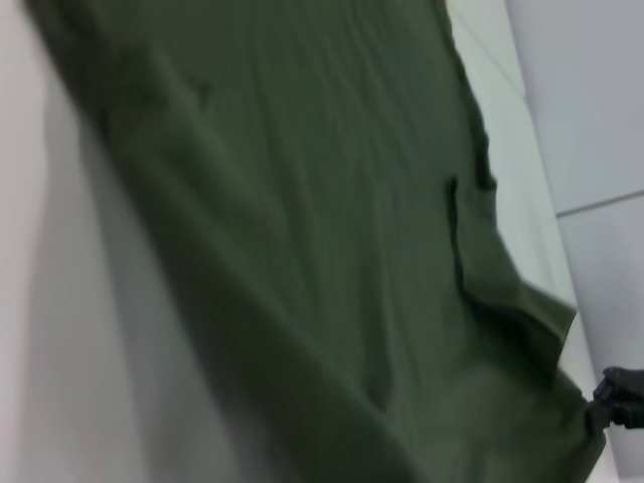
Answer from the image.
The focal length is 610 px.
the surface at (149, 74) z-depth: 9.0in
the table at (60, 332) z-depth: 7.3in
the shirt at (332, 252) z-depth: 13.1in
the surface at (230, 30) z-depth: 11.8in
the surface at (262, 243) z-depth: 10.9in
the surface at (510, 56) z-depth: 38.0in
